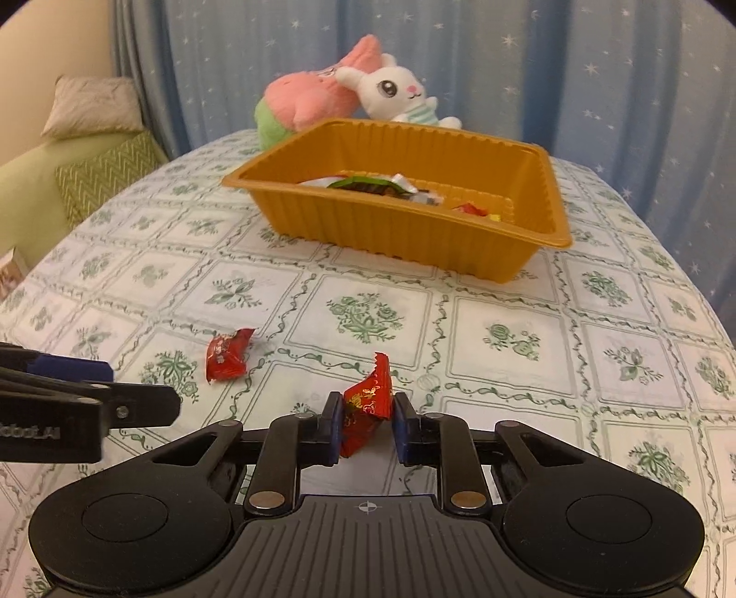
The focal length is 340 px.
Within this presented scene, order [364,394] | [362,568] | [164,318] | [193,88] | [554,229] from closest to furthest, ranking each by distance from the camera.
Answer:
1. [362,568]
2. [364,394]
3. [554,229]
4. [164,318]
5. [193,88]

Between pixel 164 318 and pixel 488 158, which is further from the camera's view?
pixel 488 158

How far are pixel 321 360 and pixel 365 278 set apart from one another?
81 millimetres

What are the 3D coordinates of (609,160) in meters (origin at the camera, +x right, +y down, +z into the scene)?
(0.507, -0.331, 0.533)

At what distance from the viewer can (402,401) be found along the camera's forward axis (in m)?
0.118

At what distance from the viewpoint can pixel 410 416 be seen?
10.1 centimetres

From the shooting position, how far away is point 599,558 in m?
0.035

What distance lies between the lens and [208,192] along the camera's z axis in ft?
1.246

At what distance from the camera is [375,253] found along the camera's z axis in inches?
10.90

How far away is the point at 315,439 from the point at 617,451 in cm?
16.8

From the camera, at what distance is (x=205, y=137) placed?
41.52 inches

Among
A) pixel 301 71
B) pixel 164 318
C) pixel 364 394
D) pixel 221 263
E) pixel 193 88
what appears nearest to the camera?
pixel 364 394

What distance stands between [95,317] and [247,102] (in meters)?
0.927

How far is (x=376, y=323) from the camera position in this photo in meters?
0.218

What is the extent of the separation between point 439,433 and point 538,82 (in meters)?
0.745

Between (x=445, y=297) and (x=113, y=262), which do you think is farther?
(x=113, y=262)

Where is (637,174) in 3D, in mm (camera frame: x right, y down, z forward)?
(592, -315, 532)

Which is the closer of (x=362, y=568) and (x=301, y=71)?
(x=362, y=568)

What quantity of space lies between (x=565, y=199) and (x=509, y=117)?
27.4cm

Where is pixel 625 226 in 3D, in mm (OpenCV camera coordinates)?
(328, -116, 335)

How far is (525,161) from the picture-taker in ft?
1.041

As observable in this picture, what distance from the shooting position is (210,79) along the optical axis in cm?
87.4

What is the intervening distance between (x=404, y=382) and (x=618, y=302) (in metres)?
0.204
